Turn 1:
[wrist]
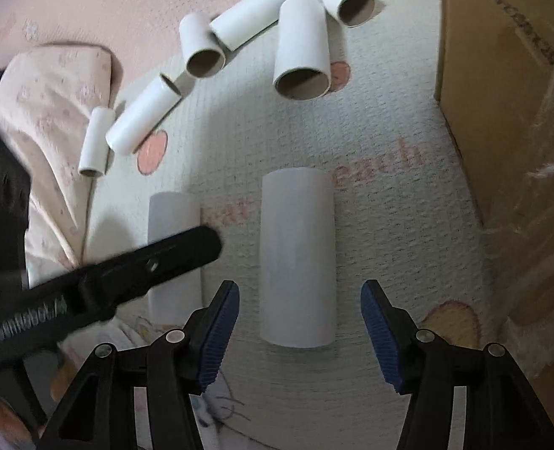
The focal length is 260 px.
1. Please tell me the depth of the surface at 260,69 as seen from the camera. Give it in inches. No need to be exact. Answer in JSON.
{"value_in": 8}
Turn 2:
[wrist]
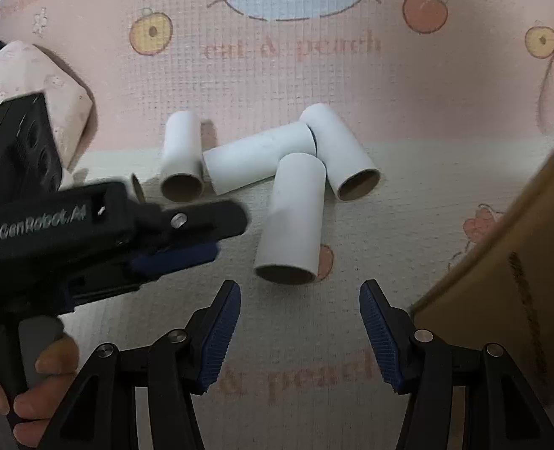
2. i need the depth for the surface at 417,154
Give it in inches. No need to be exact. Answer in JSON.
{"value_in": 10}
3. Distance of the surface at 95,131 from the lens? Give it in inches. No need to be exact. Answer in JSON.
{"value_in": 13}
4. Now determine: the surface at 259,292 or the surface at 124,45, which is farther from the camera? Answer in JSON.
{"value": "surface at 124,45"}
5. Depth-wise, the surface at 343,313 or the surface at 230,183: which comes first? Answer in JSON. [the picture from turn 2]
{"value": "surface at 343,313"}
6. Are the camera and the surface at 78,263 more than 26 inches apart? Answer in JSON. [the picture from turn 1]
{"value": false}
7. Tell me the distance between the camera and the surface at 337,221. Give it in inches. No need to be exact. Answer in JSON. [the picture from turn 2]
{"value_in": 9}
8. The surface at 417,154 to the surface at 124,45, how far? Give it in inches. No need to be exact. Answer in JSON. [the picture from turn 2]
{"value_in": 16}
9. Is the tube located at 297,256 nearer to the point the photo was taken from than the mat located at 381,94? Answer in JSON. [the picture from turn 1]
{"value": true}
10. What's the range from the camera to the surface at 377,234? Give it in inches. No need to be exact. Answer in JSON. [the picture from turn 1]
{"value_in": 6}
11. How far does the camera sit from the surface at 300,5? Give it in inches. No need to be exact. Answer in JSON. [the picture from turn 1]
{"value_in": 6}
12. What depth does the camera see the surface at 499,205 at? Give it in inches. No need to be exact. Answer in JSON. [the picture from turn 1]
{"value_in": 3}
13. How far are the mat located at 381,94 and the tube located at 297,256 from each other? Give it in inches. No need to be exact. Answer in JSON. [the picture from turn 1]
{"value_in": 5}
